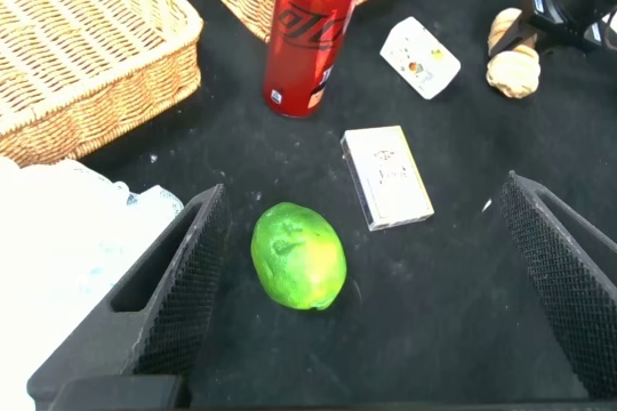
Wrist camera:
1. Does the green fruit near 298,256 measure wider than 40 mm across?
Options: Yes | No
Yes
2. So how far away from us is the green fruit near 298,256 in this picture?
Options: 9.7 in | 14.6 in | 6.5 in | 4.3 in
9.7 in
